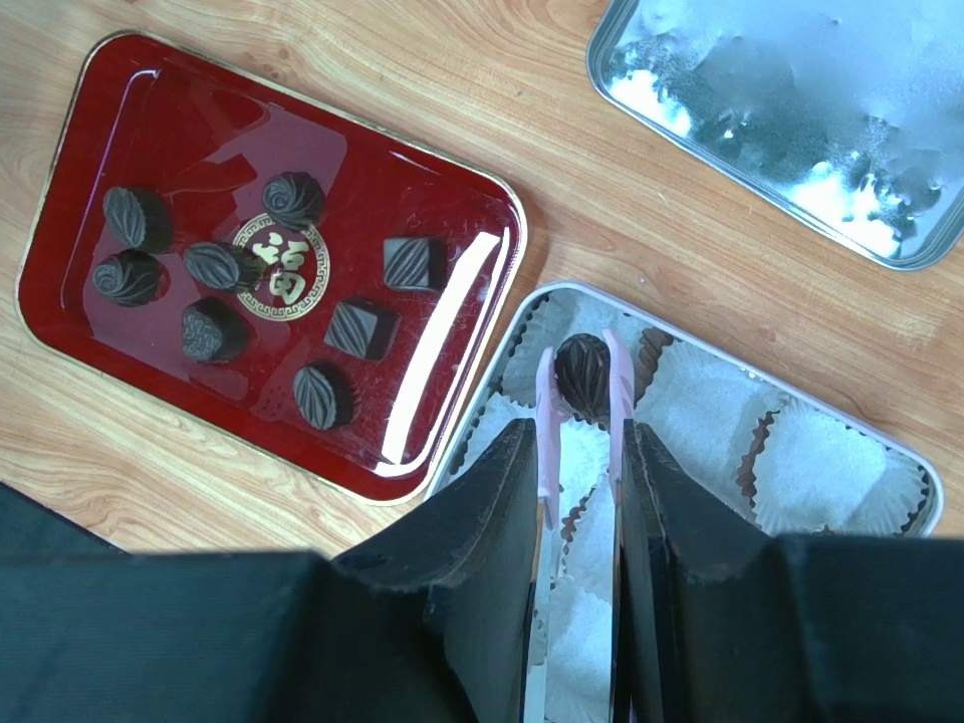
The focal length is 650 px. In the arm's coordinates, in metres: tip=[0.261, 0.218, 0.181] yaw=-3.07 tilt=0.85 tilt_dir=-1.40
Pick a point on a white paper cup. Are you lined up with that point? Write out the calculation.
White paper cup: at (545, 325)
Going straight down, the gripper lands at: (615, 383)
Error right in the image ≈ -0.030 m
Error up in the image ≈ 0.027 m
Image right, in the arm's axes = (cos(yaw), sin(yaw)) = (cos(-3.07), sin(-3.07)) = (-0.997, -0.072)
Image up, in the arm's axes = (-sin(yaw), cos(yaw)) = (0.072, -0.997)
Move = error right × image right + error up × image up = -0.030 × (-0.997, -0.072) + 0.027 × (0.072, -0.997) = (0.032, -0.025) m
Goal = tip + move = (0.261, 0.218) + (0.032, -0.025) = (0.293, 0.193) m
Distance to move = √(0.032² + (-0.025)²) = 0.041 m
Lined up (within 0.02 m)? 0.041 ≥ 0.02, so no
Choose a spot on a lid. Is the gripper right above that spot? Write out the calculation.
Lid: at (847, 106)
Going straight down, the gripper lands at: (615, 383)
Error right in the image ≈ 0.105 m
Error up in the image ≈ 0.126 m
Image right, in the arm's axes = (cos(yaw), sin(yaw)) = (cos(-3.07), sin(-3.07)) = (-0.997, -0.072)
Image up, in the arm's axes = (-sin(yaw), cos(yaw)) = (0.072, -0.997)
Move = error right × image right + error up × image up = 0.105 × (-0.997, -0.072) + 0.126 × (0.072, -0.997) = (-0.096, -0.133) m
Goal = tip + move = (0.261, 0.218) + (-0.096, -0.133) = (0.165, 0.085) m
Distance to move = √((-0.096)² + (-0.133)²) = 0.164 m
Lined up (within 0.02 m)? 0.164 ≥ 0.02, so no
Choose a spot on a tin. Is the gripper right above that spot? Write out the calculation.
Tin: at (932, 485)
Going straight down, the gripper lands at: (615, 383)
Error right in the image ≈ 0.127 m
Error up in the image ≈ -0.036 m
Image right, in the arm's axes = (cos(yaw), sin(yaw)) = (cos(-3.07), sin(-3.07)) = (-0.997, -0.072)
Image up, in the arm's axes = (-sin(yaw), cos(yaw)) = (0.072, -0.997)
Move = error right × image right + error up × image up = 0.127 × (-0.997, -0.072) + (-0.036) × (0.072, -0.997) = (-0.129, 0.027) m
Goal = tip + move = (0.261, 0.218) + (-0.129, 0.027) = (0.132, 0.245) m
Distance to move = √((-0.129)² + 0.027²) = 0.132 m
Lined up (within 0.02 m)? 0.132 ≥ 0.02, so no
